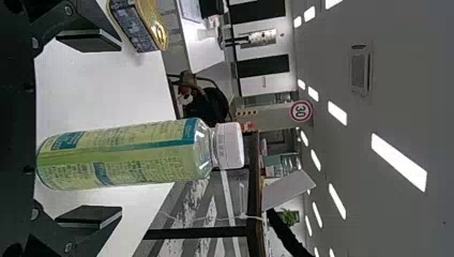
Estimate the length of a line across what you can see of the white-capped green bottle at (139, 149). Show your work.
Actual span ~ 4.9 cm
Edge pixels: (137, 126), (142, 183)
Apparent span = sqrt((142 - 137)**2 + (183 - 126)**2) = 57 px
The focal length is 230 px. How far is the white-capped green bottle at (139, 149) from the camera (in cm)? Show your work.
Depth = focal length * actual span / apparent span = 230 * 4.9 / 57 = 19.8 cm
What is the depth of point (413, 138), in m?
2.669
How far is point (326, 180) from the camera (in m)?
6.198
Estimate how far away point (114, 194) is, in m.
0.309
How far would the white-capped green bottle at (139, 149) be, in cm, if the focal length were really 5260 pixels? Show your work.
Depth = focal length * actual span / apparent span = 5260 * 4.9 / 57 = 452.2 cm
